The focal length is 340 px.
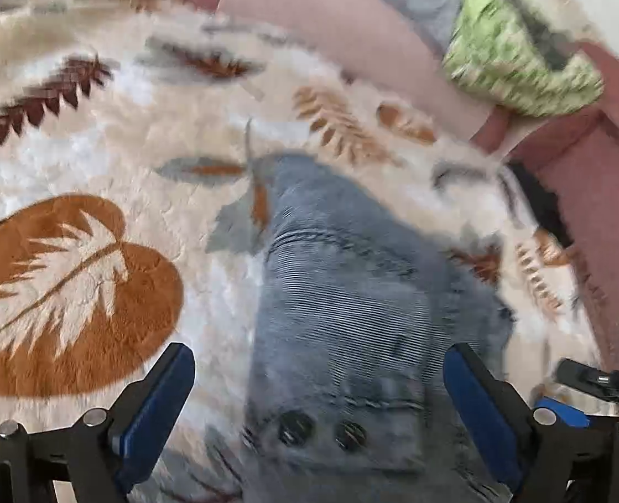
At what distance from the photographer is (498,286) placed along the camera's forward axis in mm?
364

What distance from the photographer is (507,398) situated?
74 millimetres

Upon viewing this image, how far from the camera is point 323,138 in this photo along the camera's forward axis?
0.353 m

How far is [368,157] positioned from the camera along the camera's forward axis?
376mm

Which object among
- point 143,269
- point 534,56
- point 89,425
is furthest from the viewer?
point 534,56

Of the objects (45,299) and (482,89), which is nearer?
(45,299)

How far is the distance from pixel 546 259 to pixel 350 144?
45.3cm

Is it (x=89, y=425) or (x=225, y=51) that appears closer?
(x=89, y=425)

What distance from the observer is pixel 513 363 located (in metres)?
0.293

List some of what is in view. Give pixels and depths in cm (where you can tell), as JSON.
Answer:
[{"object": "pink cushion", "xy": [318, 7], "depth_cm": 50.9}, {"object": "grey corduroy pants", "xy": [350, 327]}, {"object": "green patterned cloth", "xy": [505, 39], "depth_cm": 46.4}, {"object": "cream fleece blanket", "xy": [58, 150], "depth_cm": 17.8}]

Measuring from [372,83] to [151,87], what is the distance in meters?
0.450

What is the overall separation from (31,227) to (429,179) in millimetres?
435

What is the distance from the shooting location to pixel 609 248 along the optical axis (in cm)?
55.6

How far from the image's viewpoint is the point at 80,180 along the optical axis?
17.8cm

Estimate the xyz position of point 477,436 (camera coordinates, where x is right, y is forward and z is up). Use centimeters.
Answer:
(4.6, 7.6, -5.1)

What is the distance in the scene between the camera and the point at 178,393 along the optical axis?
0.093m

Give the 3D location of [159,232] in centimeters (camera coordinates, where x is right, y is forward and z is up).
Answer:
(-9.0, 19.1, 1.2)

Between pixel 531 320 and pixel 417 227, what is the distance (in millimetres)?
206
